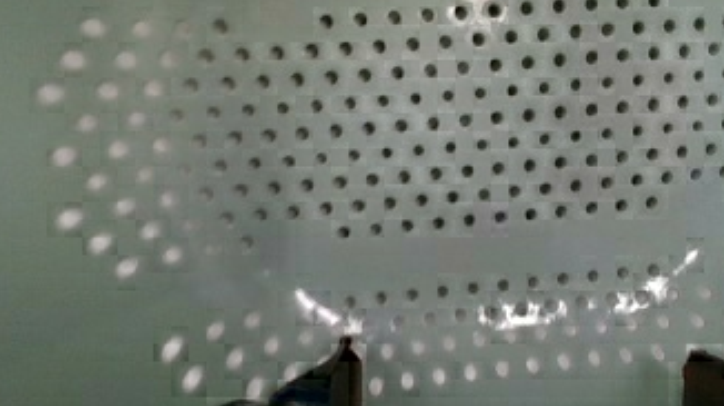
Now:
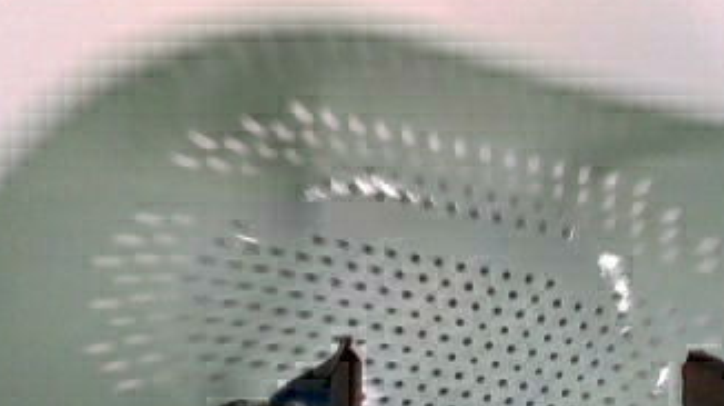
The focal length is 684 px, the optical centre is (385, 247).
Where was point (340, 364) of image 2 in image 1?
on the gripper
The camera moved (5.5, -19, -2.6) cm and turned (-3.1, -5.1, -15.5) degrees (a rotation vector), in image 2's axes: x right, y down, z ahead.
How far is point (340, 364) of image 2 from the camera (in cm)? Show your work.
In image 1: it moves with the camera, so can't triangulate
Depth by eye ≈ 14.4 cm
